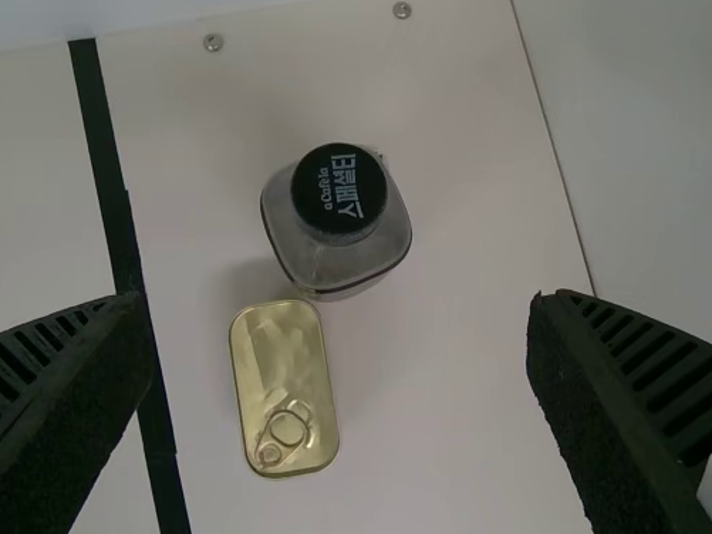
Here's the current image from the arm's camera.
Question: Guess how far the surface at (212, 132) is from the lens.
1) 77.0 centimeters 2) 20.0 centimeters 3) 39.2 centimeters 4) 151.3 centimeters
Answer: 3)

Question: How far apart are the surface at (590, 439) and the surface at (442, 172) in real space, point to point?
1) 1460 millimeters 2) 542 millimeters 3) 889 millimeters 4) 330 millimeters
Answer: 4)

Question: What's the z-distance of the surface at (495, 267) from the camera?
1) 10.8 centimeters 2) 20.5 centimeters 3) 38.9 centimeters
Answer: 3)

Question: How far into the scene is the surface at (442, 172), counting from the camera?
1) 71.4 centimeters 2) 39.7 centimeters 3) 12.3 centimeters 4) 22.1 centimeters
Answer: 2)

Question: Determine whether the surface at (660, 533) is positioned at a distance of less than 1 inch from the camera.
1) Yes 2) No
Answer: 2)

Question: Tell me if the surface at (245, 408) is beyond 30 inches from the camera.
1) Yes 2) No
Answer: 2)

